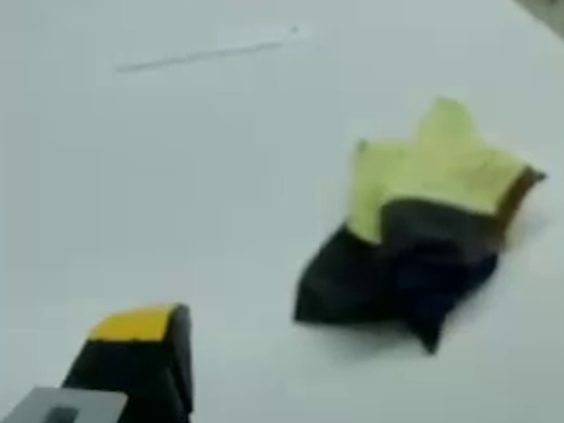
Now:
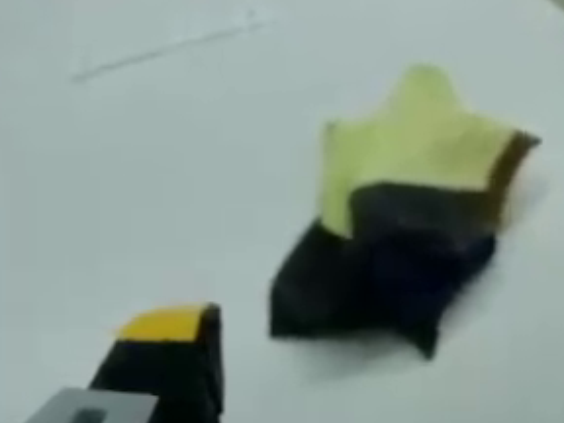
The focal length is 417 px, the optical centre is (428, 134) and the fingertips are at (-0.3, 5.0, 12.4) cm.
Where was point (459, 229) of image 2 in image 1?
[471, 245]
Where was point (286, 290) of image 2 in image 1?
[318, 281]
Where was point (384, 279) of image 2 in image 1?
[408, 281]
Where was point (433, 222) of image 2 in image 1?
[453, 236]
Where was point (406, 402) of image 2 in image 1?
[409, 390]
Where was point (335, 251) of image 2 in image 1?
[368, 254]
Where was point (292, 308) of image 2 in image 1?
[322, 297]
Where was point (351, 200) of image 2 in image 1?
[382, 211]
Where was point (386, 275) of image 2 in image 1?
[409, 278]
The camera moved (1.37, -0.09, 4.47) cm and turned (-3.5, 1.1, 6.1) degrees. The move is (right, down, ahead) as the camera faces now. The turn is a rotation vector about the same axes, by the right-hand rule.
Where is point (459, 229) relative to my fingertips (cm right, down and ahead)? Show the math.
Same point in image 1: (471, 245)
Lens distortion: too large to triangulate
Estimated depth ≈ 24.8 cm
Right of the camera = (x − centre x) × depth / focal length = (459 − 428) × 24.8 / 417 = 1.8 cm
Down from the camera = (y − centre y) × depth / focal length = (229 − 134) × 24.8 / 417 = 5.6 cm
From the fingertips = (right, down, depth) − fingertips = (1.8, 5.6, 24.8) − (-0.3, 5.0, 12.4) = (2.1, 0.6, 12.4) cm
Would closing now pinch that exact spot? no
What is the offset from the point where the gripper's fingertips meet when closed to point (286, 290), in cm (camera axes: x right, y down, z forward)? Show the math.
Same point in image 1: (318, 281)
Lens distortion: too large to triangulate
Estimated depth ≈ 25.1 cm
Right of the camera ≈ -9.4 cm
Down from the camera ≈ 10.4 cm
From the fingertips = (right, down, depth) − fingertips = (-9.4, 10.4, 25.1) − (-0.3, 5.0, 12.4) = (-9.1, 5.4, 12.7) cm
Would closing now pinch that exact spot? no
